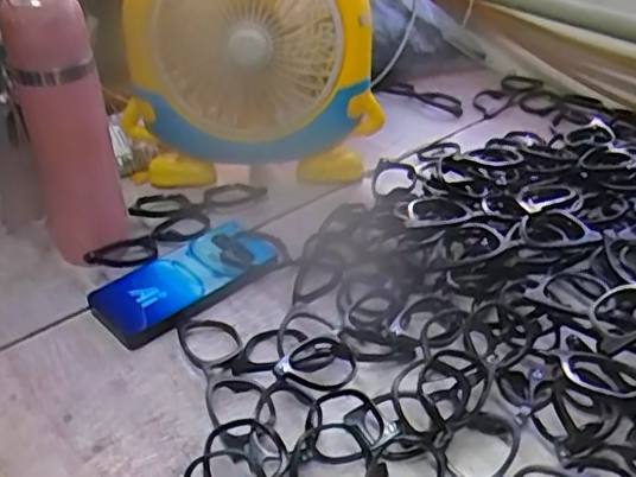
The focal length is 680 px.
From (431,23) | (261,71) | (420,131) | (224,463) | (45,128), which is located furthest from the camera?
(431,23)

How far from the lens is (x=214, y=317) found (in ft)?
1.869

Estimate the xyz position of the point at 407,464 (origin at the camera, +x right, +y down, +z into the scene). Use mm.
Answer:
(61, 153, 461)

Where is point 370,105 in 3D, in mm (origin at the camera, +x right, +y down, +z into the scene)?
(56, -142, 721)

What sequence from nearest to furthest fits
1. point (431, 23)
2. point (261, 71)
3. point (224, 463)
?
point (224, 463), point (261, 71), point (431, 23)

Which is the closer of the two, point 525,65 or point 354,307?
point 354,307

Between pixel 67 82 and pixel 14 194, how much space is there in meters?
0.233

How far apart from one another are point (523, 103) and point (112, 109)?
0.520 metres

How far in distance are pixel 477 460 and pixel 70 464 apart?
27.4 centimetres

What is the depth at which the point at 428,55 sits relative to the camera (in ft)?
3.102

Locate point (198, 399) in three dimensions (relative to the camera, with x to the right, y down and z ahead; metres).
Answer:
(-0.088, 0.119, 0.502)

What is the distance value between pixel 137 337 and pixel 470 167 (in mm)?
335

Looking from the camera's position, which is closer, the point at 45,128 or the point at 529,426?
the point at 529,426

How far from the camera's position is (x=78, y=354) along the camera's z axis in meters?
0.544

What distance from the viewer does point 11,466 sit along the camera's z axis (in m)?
0.464

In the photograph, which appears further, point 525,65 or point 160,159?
point 525,65

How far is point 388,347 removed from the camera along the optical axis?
52.9cm

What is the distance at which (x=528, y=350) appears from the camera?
509mm

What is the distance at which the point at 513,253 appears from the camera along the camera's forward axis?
562mm

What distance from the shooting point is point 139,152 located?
2.424 feet

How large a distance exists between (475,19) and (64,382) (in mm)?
737

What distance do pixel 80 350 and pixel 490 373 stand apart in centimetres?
32.1

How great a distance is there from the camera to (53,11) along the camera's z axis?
508mm
